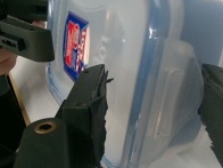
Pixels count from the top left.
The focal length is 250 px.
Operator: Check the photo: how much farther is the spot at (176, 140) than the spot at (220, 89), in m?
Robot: 0.028 m
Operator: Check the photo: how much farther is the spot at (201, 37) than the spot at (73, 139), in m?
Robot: 0.022 m
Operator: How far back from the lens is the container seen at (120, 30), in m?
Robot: 0.097 m
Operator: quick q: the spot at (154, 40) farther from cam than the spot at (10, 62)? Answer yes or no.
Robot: No
